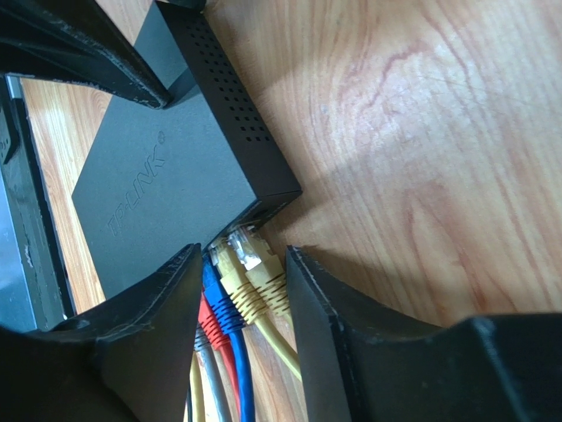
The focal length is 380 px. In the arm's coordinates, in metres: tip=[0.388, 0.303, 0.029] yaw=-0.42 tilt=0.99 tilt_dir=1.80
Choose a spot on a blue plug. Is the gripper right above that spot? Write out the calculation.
Blue plug: pixel (218, 295)
Where the gripper would land: (250, 252)
Gap right in the image ≈ -0.014 m
Gap up in the image ≈ -0.020 m
Image right, in the arm's axes = (cos(yaw), sin(yaw)) = (cos(-0.42), sin(-0.42)) = (0.913, -0.408)
Image up, in the arm's axes = (-sin(yaw), cos(yaw)) = (0.408, 0.913)
Move = gap right × image right + gap up × image up = -0.014 × (0.913, -0.408) + (-0.020) × (0.408, 0.913) = (-0.021, -0.013) m
New position = tip + move = (0.388, 0.303) + (-0.021, -0.013) = (0.367, 0.290) m
Length of the move = √((-0.021)² + (-0.013)²) = 0.025 m
Lined up (within 0.02 m)? 0.025 ≥ 0.02, so no
